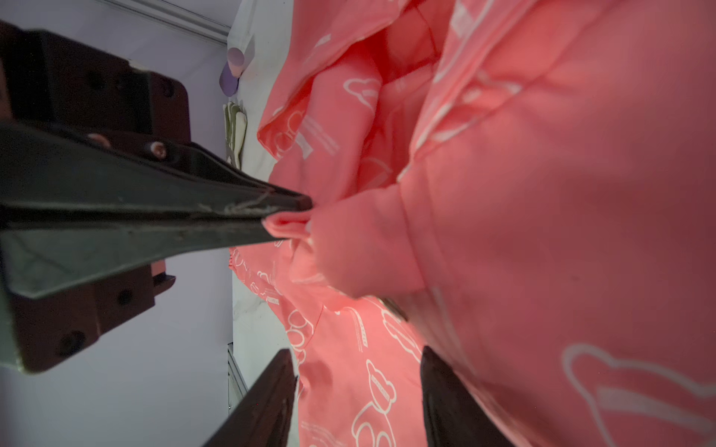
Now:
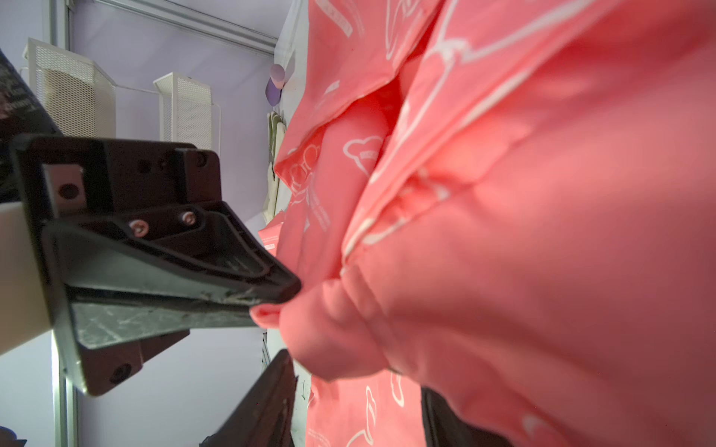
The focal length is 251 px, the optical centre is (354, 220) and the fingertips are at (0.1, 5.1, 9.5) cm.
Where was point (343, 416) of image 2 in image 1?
[340, 397]
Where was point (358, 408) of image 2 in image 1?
[358, 384]
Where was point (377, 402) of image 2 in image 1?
[382, 368]
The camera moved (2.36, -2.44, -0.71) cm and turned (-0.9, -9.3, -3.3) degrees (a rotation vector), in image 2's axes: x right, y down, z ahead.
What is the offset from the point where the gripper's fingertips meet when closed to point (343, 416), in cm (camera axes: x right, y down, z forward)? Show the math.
Match in image 1: (340, 397)
Lens distortion: small
With the camera's turn undone = (340, 397) rotated by (0.9, 9.3, 3.3) degrees = (371, 391)
Parallax in x = 371 - 343 = 28 px
Pixels from centre = 371 - 354 = 17 px
Depth = (focal length * move right - pixels from centre * move ahead) / parallax = (251 * 2.36 - 17 * (-0.71)) / 28 = (592.36 - (-12.07)) / 28 = 604.43 / 28 = 21.6 cm
Right of the camera ~ -1.0 cm
Down from the camera ~ 15.7 cm
From the fingertips = (right, down, depth) - fingertips = (-1.0, 15.7, 21.6) - (0.1, 5.1, 9.5) = (-1.1, 10.6, 12.1) cm
If I closed now, would that point be between the fingertips? no
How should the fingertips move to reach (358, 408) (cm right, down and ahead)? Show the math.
Match in image 1: (358, 384)
Lens distortion: small
With the camera's turn undone = (358, 384) rotated by (0.9, 9.3, 3.3) degrees = (389, 382)
Parallax in x = 389 - 358 = 31 px
Pixels from centre = 389 - 354 = 35 px
Depth = (focal length * move right - pixels from centre * move ahead) / parallax = (251 * 2.36 - 35 * (-0.71)) / 31 = (592.36 - (-24.85)) / 31 = 617.21 / 31 = 19.9 cm
Right of the camera ~ 0.3 cm
Down from the camera ~ 13.9 cm
From the fingertips = (right, down, depth) - fingertips = (0.3, 13.9, 19.9) - (0.1, 5.1, 9.5) = (0.2, 8.8, 10.4) cm
If I closed now, would that point be between the fingertips? no
